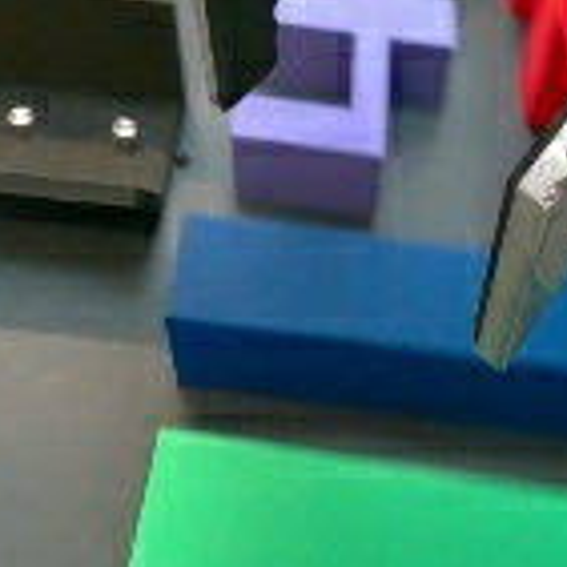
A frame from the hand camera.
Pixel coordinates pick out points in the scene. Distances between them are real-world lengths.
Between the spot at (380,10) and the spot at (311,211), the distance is 0.089 m.
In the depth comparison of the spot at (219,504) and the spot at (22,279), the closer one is the spot at (219,504).
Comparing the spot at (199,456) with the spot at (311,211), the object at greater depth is the spot at (311,211).
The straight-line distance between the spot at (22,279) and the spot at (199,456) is 0.124 m.
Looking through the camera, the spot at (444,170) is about 0.311 m away.
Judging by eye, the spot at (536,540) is 0.186 m from the camera.
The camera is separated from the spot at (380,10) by 0.320 m.
